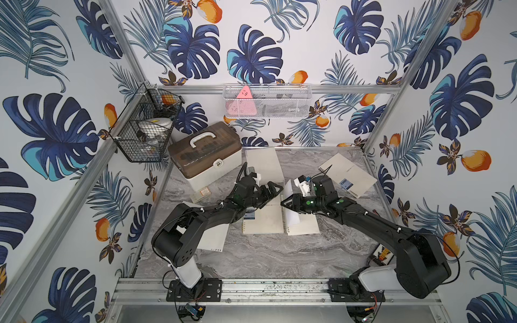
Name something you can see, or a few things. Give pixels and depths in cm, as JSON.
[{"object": "brown lid storage box", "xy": [194, 154], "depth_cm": 99.1}]
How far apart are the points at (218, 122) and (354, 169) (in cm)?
80.2
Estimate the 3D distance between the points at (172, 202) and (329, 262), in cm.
78.2
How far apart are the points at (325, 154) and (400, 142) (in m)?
0.379
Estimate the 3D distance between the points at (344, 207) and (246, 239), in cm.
46.0
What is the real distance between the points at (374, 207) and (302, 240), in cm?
41.0
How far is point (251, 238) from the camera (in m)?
0.894
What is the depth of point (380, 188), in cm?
111.6
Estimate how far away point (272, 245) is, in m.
0.872
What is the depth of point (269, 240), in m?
0.885
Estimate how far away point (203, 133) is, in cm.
100.0
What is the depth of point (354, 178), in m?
1.098
